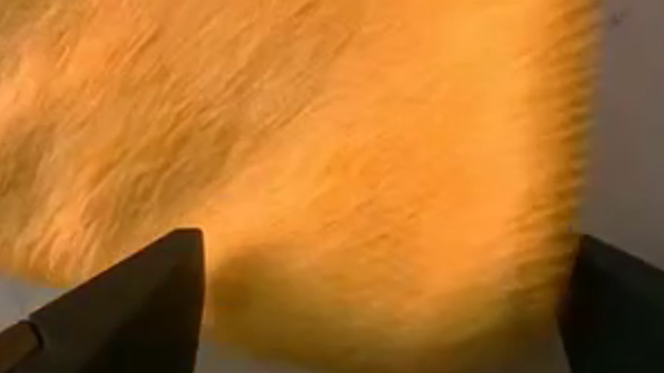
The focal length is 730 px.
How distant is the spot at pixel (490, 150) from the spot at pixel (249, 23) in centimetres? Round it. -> 5 cm
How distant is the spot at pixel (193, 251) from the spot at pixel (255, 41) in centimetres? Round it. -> 4 cm
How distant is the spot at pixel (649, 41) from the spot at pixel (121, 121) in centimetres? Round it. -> 9 cm
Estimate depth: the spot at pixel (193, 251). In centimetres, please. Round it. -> 10 cm
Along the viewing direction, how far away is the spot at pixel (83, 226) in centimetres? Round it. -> 12 cm
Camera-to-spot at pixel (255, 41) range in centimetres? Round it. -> 12 cm
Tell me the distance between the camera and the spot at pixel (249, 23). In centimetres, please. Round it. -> 12 cm
